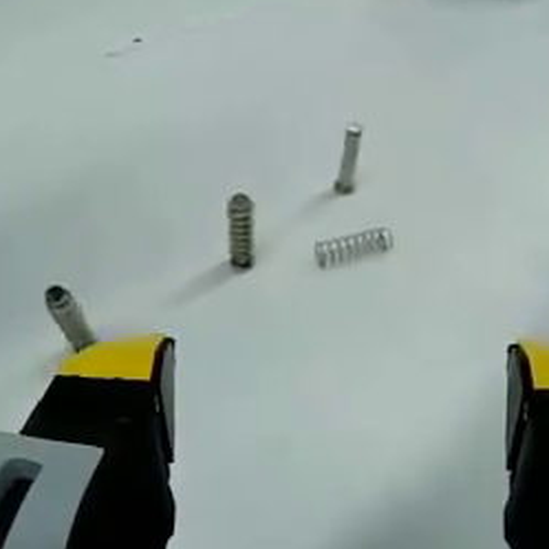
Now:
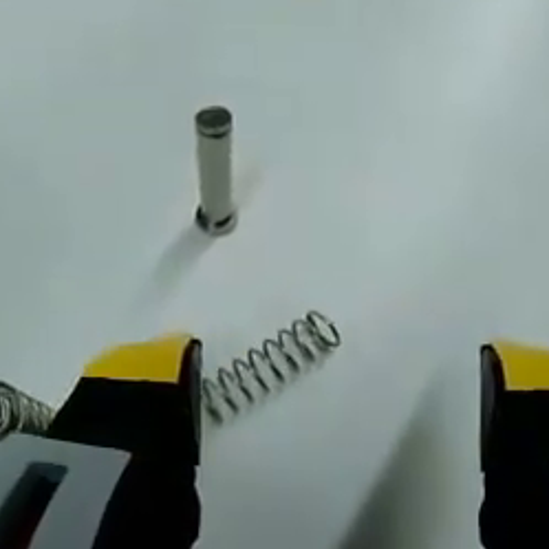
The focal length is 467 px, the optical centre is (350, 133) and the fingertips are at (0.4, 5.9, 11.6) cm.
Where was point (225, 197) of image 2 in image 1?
[351, 176]
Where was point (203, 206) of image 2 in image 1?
[339, 178]
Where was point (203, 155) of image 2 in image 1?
[348, 148]
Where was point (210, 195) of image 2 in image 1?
[344, 172]
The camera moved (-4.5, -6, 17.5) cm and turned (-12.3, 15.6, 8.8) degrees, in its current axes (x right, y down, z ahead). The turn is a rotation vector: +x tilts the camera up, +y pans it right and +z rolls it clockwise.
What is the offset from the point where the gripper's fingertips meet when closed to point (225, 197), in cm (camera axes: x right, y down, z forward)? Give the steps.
In image 1: (351, 176)
Lens distortion: small
Without the rotation = (351, 176) rotated by (12.3, -15.6, -8.8) degrees = (220, 84)
Parallax in y = 84 - 197 = -113 px
Pixels from centre = 84 - 133 = -49 px
Depth = (focal length · move down - pixels from centre · move ahead) / parallax = (467 · (-6) - (-49) · 17.5) / (-113) = (-2802 - (-857.5)) / (-113) = -1944.5 / (-113) = 17.2 cm
Right of the camera = (x - centre x) · depth / focal length = (225 - 350) · 17.2 / 467 = -4.6 cm
Down from the camera = (y - centre y) · depth / focal length = (197 - 133) · 17.2 / 467 = 2.4 cm
From the fingertips = (right, down, depth) - fingertips = (-4.6, 2.4, 17.2) - (0.4, 5.9, 11.6) = (-5.0, -3.5, 5.6) cm
Is that point where the fingertips would close? no
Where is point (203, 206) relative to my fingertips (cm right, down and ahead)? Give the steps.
In image 1: (339, 178)
Lens distortion: small
Without the rotation = (339, 178) rotated by (12.3, -15.6, -8.8) degrees = (207, 88)
Parallax in y = 88 - 206 = -118 px
Pixels from centre = 88 - 133 = -45 px
Depth = (focal length · move down - pixels from centre · move ahead) / parallax = (467 · (-6) - (-45) · 17.5) / (-118) = (-2802 - (-787.5)) / (-118) = -2014.5 / (-118) = 17.1 cm
Right of the camera ≈ -5.6 cm
Down from the camera ≈ 2.8 cm
From the fingertips = (right, down, depth) - fingertips = (-5.6, 2.8, 17.1) - (0.4, 5.9, 11.6) = (-6.0, -3.1, 5.5) cm
Is that point where the fingertips would close? no
